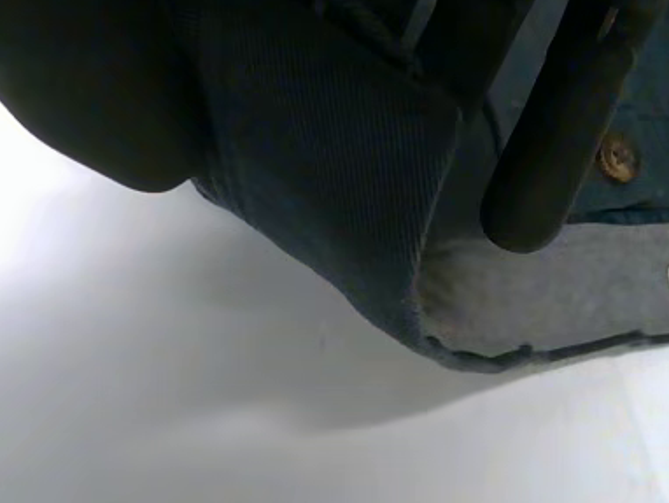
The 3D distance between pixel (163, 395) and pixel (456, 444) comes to 8.1 cm.
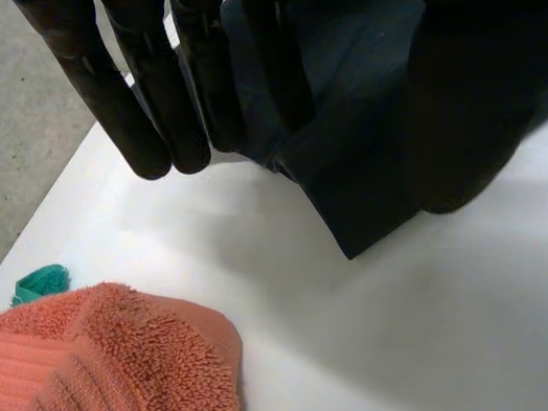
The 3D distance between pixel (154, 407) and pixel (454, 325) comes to 8.8 cm.
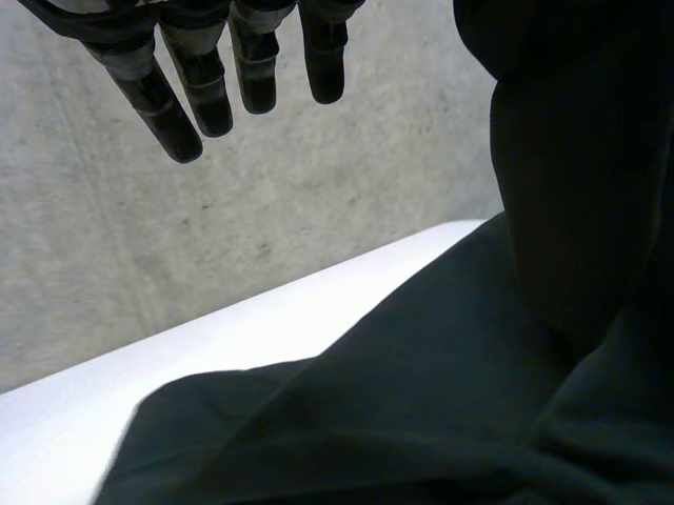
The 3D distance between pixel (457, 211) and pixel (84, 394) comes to 80.4 cm.
